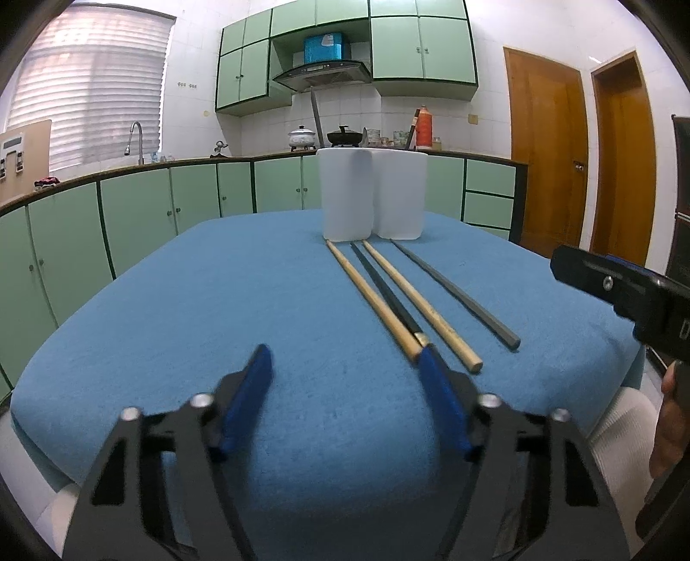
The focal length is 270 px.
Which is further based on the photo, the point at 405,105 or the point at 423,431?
the point at 405,105

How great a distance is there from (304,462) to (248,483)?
0.022m

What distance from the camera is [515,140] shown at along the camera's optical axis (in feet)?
5.873

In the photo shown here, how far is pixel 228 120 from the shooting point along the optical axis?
7.328 feet

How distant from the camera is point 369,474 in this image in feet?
0.247

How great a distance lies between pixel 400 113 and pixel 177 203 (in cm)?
197.5

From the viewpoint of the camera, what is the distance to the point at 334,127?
7.304 ft

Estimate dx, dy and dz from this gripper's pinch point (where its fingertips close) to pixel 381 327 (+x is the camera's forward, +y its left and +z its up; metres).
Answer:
(0.032, -0.021, 0.008)

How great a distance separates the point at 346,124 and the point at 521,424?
2629 mm

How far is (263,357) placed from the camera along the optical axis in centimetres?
11.3

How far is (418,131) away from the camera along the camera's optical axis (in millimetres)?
1639

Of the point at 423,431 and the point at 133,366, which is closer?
the point at 423,431

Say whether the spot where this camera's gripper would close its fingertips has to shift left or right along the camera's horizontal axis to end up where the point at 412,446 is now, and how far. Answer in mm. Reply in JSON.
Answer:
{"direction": "right", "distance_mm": 25}

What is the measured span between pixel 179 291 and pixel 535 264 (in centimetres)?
40.4

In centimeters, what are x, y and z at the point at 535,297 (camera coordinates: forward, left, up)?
(19.5, -16.9, -1.2)

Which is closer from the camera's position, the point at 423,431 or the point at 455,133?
the point at 423,431

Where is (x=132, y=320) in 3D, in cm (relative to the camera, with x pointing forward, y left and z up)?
(16.1, 17.3, -2.9)

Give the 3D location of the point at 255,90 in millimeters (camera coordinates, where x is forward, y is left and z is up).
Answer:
(1833, 831, 1761)

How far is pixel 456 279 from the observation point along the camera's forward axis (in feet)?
0.763

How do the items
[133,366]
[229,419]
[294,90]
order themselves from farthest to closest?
1. [294,90]
2. [133,366]
3. [229,419]

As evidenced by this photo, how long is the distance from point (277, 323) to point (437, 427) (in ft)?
0.379

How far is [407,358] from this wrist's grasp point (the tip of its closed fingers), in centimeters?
3.2

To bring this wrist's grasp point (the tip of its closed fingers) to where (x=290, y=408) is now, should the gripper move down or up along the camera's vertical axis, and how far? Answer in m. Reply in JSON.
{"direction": "down", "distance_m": 0.019}

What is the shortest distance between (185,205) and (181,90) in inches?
51.13

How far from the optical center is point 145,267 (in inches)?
10.83

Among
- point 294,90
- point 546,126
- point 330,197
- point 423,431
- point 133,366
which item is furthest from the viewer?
point 294,90

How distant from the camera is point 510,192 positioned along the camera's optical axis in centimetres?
154.1
